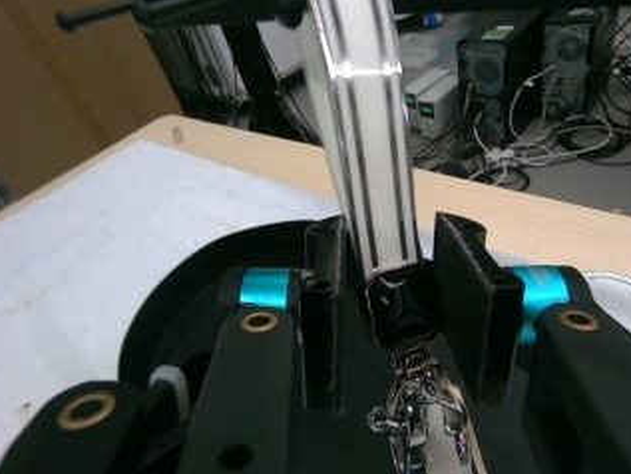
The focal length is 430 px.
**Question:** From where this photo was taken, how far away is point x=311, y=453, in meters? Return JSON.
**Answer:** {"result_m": 0.206}

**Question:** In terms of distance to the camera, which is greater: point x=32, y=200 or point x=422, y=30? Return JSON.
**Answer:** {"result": "point x=422, y=30"}

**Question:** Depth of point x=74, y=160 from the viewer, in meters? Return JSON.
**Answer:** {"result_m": 1.820}

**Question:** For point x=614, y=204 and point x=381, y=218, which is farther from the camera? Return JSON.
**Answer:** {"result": "point x=614, y=204"}

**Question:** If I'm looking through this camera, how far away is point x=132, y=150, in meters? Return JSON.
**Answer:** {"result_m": 0.563}

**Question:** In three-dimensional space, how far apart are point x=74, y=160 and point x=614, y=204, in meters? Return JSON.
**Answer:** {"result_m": 1.963}

